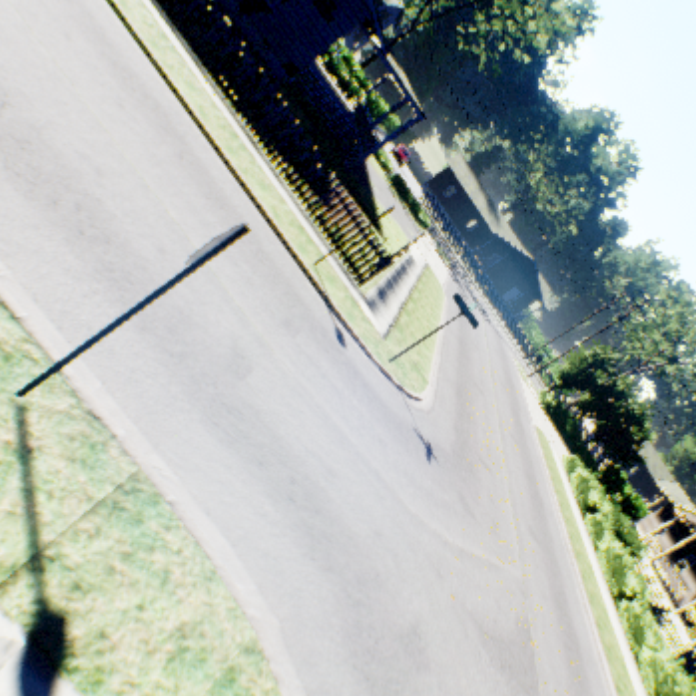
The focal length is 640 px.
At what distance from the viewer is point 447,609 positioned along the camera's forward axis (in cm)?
1028

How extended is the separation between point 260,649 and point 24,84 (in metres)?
7.56

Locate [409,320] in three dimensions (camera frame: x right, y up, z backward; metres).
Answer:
(2.20, 0.95, -21.58)

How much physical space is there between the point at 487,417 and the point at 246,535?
1834 centimetres

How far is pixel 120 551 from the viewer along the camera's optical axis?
5.42 metres

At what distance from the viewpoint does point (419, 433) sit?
48.8 feet

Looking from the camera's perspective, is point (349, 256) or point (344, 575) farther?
point (349, 256)

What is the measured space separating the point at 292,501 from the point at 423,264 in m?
27.4

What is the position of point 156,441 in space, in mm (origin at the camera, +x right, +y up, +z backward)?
(-1871, -945, -6813)

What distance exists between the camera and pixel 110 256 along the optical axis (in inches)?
322

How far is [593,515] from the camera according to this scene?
3032cm

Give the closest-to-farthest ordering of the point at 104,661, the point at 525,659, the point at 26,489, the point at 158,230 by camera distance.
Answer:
the point at 104,661 → the point at 26,489 → the point at 158,230 → the point at 525,659

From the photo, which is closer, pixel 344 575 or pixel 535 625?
pixel 344 575

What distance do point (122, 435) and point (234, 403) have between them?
237 cm

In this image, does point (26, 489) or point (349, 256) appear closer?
point (26, 489)

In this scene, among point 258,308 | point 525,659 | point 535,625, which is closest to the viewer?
point 258,308

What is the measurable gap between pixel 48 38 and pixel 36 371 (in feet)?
22.7

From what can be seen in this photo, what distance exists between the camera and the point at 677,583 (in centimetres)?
3952

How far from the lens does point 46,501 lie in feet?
16.9

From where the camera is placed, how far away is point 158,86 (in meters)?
13.7

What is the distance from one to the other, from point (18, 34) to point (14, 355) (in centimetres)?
615

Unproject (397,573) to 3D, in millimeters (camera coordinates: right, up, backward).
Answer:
(791, -3365, -9530)

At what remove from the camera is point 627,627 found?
2205 centimetres
